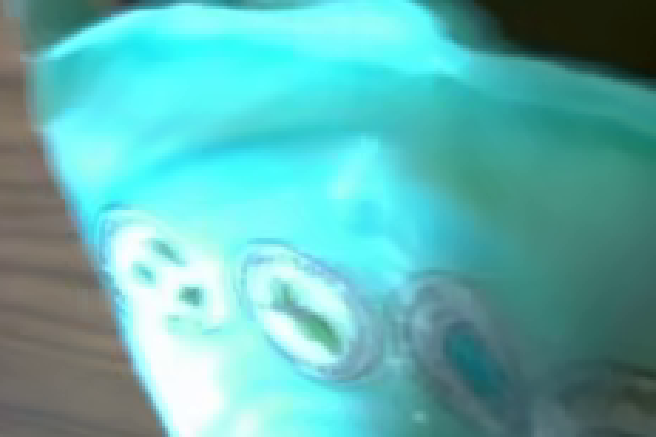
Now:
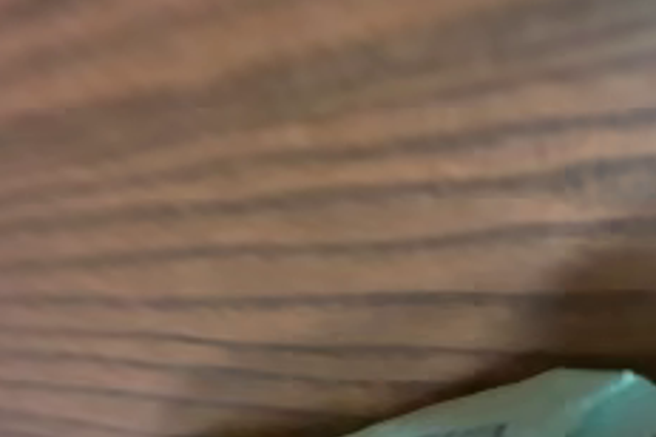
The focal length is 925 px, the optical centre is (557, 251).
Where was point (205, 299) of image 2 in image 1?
out of view
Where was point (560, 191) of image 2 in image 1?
out of view
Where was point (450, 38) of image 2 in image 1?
out of view
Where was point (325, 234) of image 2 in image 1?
out of view
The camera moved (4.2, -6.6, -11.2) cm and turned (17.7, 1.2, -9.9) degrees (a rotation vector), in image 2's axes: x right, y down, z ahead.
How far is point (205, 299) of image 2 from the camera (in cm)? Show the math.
Same point in image 1: out of view, so can't triangulate
Depth: about 18.1 cm
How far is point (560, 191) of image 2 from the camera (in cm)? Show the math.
Same point in image 1: out of view, so can't triangulate
Depth: about 13.9 cm
